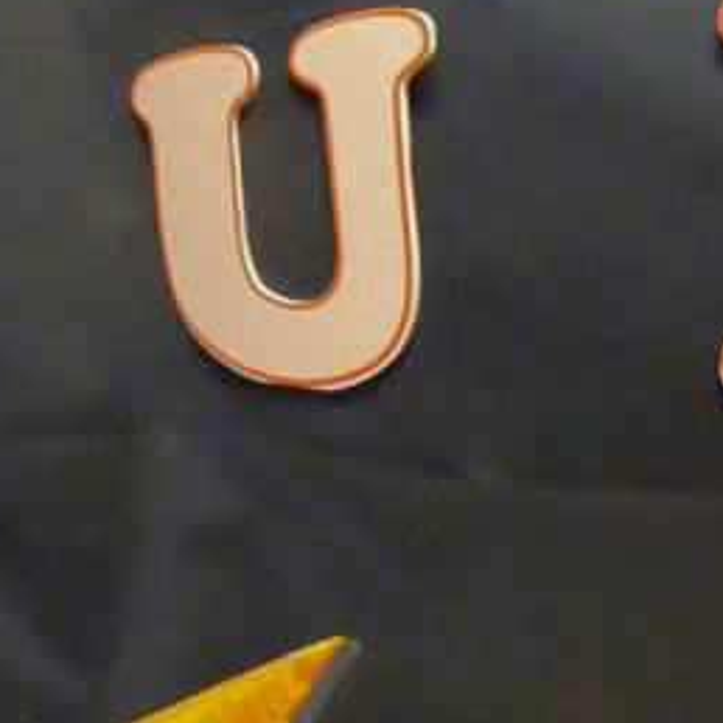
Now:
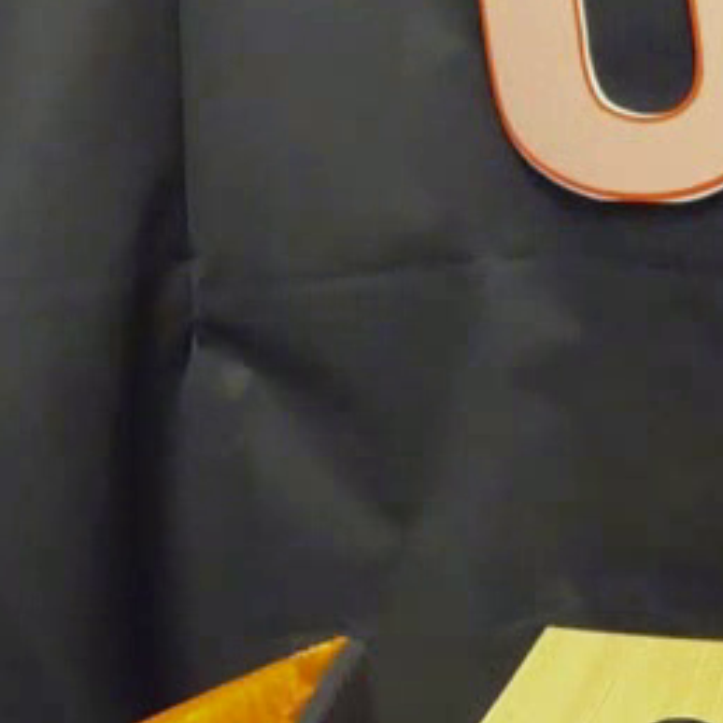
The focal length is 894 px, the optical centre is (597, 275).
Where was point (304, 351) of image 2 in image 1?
out of view
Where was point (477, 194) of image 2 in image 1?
[148, 365]
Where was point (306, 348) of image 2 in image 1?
out of view
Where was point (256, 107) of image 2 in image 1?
out of view
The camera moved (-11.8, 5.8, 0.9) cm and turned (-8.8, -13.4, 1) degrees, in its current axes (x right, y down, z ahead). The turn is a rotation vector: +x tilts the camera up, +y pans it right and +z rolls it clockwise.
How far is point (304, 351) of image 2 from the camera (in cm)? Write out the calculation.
Match in image 1: out of view, so can't triangulate
Depth by eye ≈ 76.6 cm
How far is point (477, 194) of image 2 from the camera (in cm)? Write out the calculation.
Match in image 1: (148, 365)
Lens distortion: too large to triangulate
Depth by eye ≈ 73.0 cm
